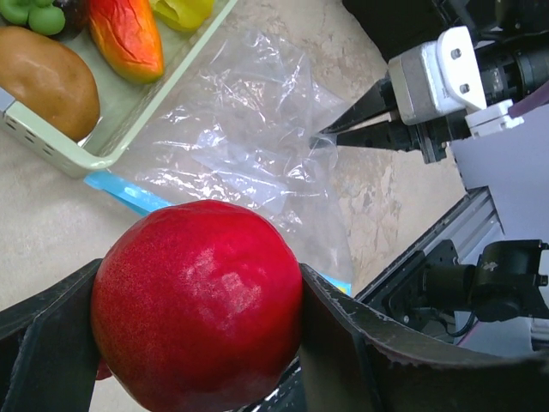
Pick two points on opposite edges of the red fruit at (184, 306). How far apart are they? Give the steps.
Actual size: about 6.3 cm
Endpoints: (92, 306), (300, 306)
Size in pixels = 300 - 92 = 208 px
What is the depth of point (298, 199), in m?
0.434
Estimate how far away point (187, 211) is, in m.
0.123
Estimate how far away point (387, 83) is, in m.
0.263
